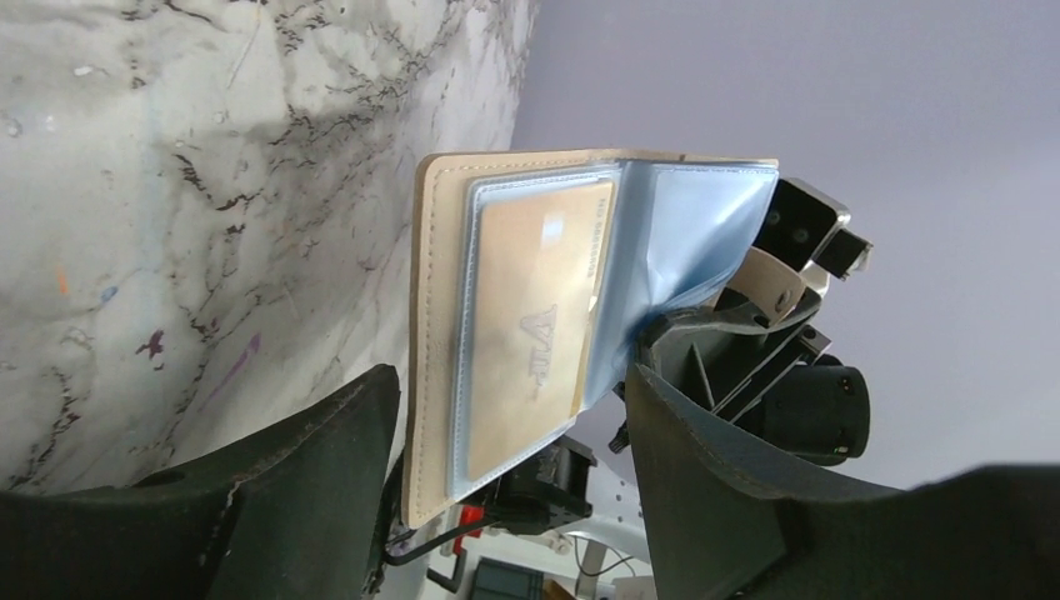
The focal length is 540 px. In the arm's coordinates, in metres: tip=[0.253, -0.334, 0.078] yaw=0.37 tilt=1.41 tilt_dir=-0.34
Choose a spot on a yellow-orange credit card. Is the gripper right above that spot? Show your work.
Yellow-orange credit card: pixel (531, 311)
Spot straight below the gripper: (269, 322)
Error right in the image ≈ 0.018 m
Error up in the image ≈ -0.012 m (measured in the arm's xy plane; from this camera angle, the point appears above the landing spot)
Image right, in the arm's axes = (cos(yaw), sin(yaw)) = (cos(0.37), sin(0.37)) = (0.932, 0.362)
Image up, in the arm's axes = (-sin(yaw), cos(yaw)) = (-0.362, 0.932)
Move = error right × image right + error up × image up = 0.018 × (0.932, 0.362) + (-0.012) × (-0.362, 0.932) = (0.021, -0.005) m
Goal = tip + move = (0.253, -0.334) + (0.021, -0.005) = (0.274, -0.339) m
Length of the move = √(0.021² + (-0.005)²) = 0.022 m
Lined up (within 0.02 m)? 0.022 ≥ 0.02, so no
